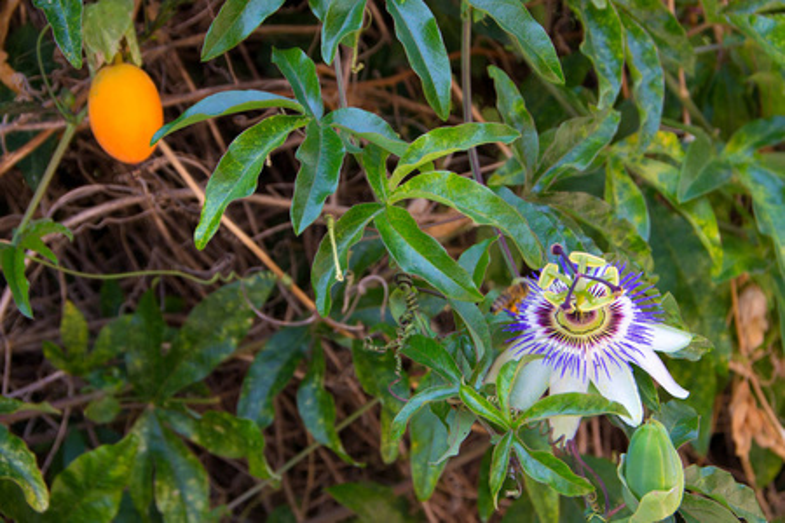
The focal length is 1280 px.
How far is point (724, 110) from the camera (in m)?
0.80
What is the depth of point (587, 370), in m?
0.54
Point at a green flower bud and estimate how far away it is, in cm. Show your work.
Pixel: (653, 461)
Endpoints: (651, 421), (653, 490)
Span in the image = √((653 − 651)² + (490 − 421)²) = 69 px
Physical span ≈ 2.8 cm
Depth = focal length × physical span ÷ span in the image = 1280 × 2.8 ÷ 69 = 51.9 cm
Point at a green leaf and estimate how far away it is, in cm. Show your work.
Pixel: (473, 208)
Endpoints: (414, 176), (541, 246)
Span in the image = √((541 − 414)² + (246 − 176)²) = 145 px
Physical span ≈ 6.0 cm
Depth = focal length × physical span ÷ span in the image = 1280 × 6.0 ÷ 145 = 53.0 cm
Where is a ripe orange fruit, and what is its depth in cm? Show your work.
Pixel: (124, 112)
Endpoints: (117, 65), (133, 163)
Span in the image = √((133 − 117)² + (163 − 65)²) = 99 px
Physical span ≈ 4.8 cm
Depth = focal length × physical span ÷ span in the image = 1280 × 4.8 ÷ 99 = 62.1 cm
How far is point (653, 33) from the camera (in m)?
0.69
